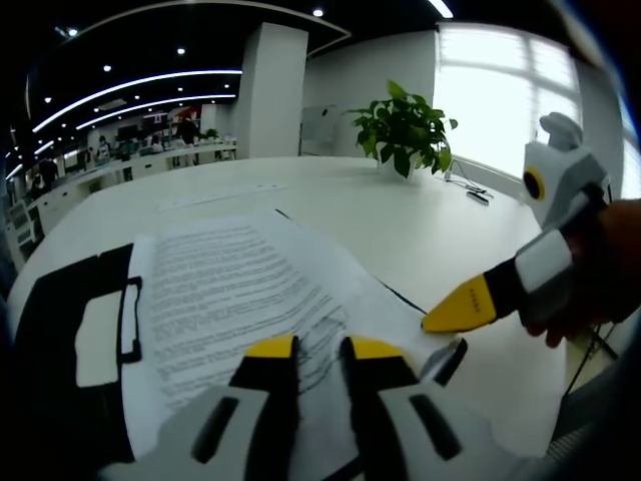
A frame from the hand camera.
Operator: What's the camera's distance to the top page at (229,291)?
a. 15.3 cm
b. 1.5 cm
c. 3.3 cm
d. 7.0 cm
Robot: a
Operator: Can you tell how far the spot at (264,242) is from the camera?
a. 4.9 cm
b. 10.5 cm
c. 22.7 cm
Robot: c
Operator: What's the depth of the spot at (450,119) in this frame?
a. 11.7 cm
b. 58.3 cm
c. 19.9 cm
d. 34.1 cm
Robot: b
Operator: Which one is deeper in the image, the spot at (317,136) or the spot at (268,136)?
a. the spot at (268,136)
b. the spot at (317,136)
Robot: b
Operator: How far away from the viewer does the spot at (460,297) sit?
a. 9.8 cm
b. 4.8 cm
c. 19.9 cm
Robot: a
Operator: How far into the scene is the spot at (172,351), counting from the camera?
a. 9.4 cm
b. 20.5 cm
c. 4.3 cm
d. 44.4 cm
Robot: a
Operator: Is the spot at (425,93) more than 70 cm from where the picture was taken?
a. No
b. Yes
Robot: b
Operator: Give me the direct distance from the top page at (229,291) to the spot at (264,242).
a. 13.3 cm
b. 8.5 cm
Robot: b
